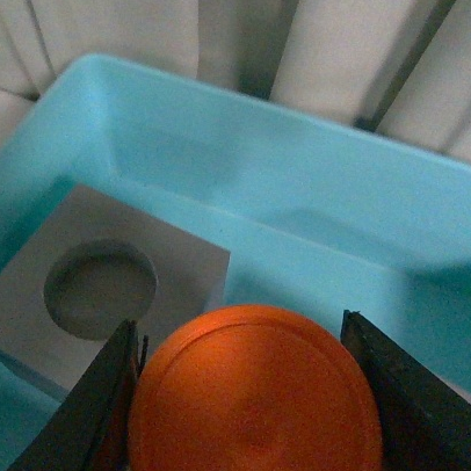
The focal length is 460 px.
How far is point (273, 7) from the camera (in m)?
0.23
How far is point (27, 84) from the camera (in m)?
0.38
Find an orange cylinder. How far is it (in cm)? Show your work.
Position in the image: (255, 410)
Edge pixels: (132, 400), (374, 400)
Span in the image = 374 - 132 = 242 px
Real span ~ 4.1 cm
Distance = focal length * real span / span in the image = 460 * 4.1 / 242 = 7.8 cm
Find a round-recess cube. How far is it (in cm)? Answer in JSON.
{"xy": [96, 292], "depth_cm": 21.6}
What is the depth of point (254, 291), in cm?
29.9
